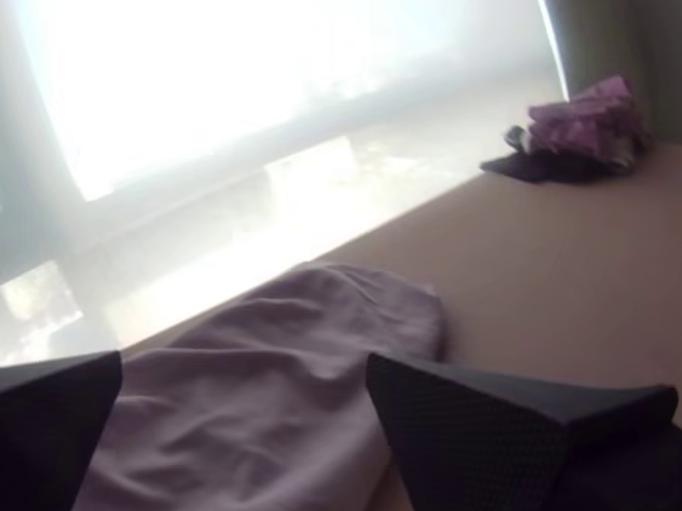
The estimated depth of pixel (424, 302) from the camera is 40.2 cm.
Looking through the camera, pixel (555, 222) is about 50.6 cm away.
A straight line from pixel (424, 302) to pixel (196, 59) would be 51.2 cm long.
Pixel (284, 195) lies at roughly 71.5 cm from the camera.
